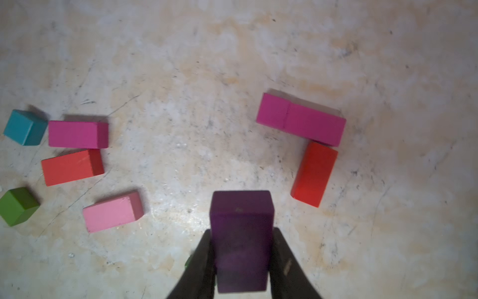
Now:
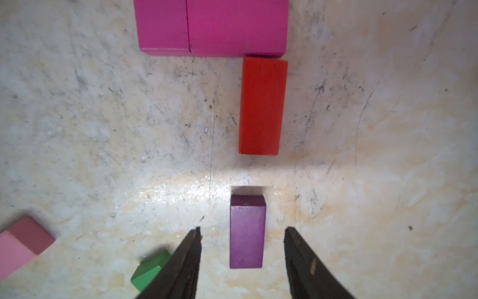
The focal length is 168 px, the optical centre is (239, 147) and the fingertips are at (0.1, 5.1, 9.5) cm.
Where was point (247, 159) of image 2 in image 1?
[293, 203]
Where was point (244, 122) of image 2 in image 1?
[300, 179]
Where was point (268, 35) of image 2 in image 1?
[330, 134]
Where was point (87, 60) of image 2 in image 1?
[218, 114]
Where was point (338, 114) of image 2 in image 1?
[364, 193]
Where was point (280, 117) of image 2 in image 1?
[325, 183]
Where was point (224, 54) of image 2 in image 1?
[300, 135]
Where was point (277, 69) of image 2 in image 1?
[331, 154]
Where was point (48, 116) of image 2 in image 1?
[182, 135]
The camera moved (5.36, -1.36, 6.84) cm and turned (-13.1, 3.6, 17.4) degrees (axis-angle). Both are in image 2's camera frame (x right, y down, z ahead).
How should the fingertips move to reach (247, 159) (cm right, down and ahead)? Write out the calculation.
In image 1: (293, 203)
Lens distortion: small
With the camera's turn undone = (293, 203) rotated by (13.1, -3.6, -17.4) degrees = (288, 147)
Shift in x = 288 - 247 = 41 px
Pixels from centre = 288 - 239 = 49 px
Depth = (focal length * move right - pixels from centre * move ahead) / shift = (168 * 5.36 - 49 * 6.84) / 41 = (900.48 - 335.16) / 41 = 565.32 / 41 = 13.8 cm
Right of the camera = (x - centre x) * depth / focal length = (247 - 239) * 13.8 / 168 = 0.7 cm
Down from the camera = (y - centre y) * depth / focal length = (159 - 147) * 13.8 / 168 = 1.0 cm
Offset = (right, down, depth) - fingertips = (0.7, 1.0, 13.8) - (0.1, 5.1, 9.5) = (0.6, -4.1, 4.3) cm
Between the fingers? no
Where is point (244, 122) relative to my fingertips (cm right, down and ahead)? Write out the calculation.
In image 1: (300, 179)
Lens distortion: small
With the camera's turn undone = (300, 179) rotated by (13.1, -3.6, -17.4) degrees = (289, 123)
Shift in x = 289 - 244 = 45 px
Pixels from centre = 289 - 239 = 50 px
Depth = (focal length * move right - pixels from centre * move ahead) / shift = (168 * 5.36 - 50 * 6.84) / 45 = (900.48 - 342) / 45 = 558.48 / 45 = 12.4 cm
Right of the camera: about 0.3 cm
Down from the camera: about -1.7 cm
Offset = (right, down, depth) - fingertips = (0.3, -1.7, 12.4) - (0.1, 5.1, 9.5) = (0.2, -6.8, 2.9) cm
Between the fingers? no
